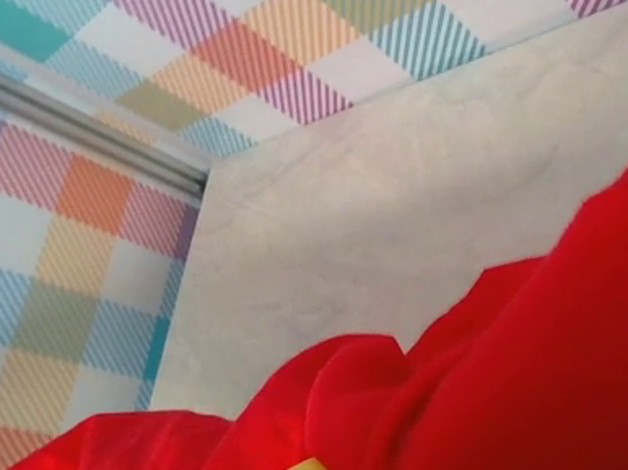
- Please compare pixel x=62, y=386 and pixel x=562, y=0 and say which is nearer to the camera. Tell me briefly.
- Looks like pixel x=562, y=0.
